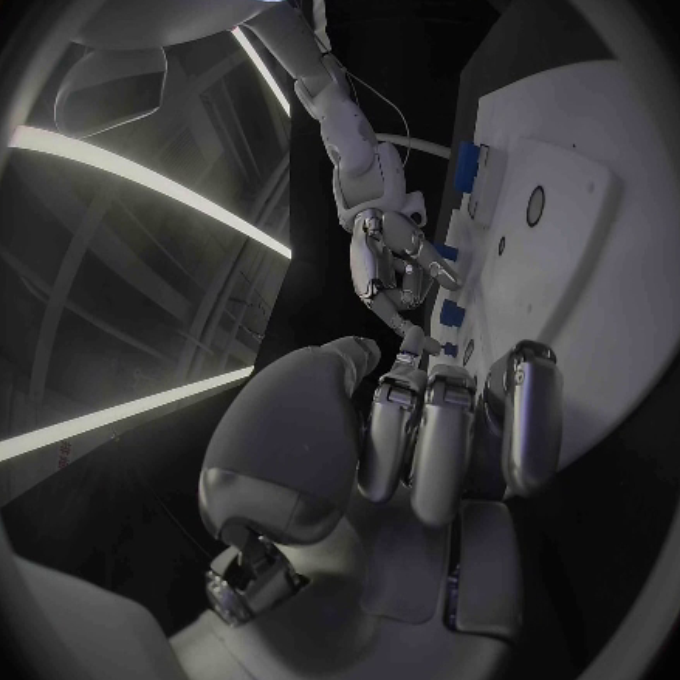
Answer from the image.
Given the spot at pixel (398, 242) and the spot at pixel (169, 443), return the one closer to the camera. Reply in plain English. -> In the depth comparison of the spot at pixel (398, 242) and the spot at pixel (169, 443), the closer one is the spot at pixel (398, 242).
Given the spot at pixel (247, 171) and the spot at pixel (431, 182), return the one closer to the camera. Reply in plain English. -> In the depth comparison of the spot at pixel (247, 171) and the spot at pixel (431, 182), the closer one is the spot at pixel (431, 182).
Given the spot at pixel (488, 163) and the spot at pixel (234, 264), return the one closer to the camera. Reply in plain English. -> In the depth comparison of the spot at pixel (488, 163) and the spot at pixel (234, 264), the closer one is the spot at pixel (488, 163).
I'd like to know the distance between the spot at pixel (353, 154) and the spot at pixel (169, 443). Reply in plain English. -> Measured point to point, the spot at pixel (353, 154) and the spot at pixel (169, 443) are 41.0 inches apart.
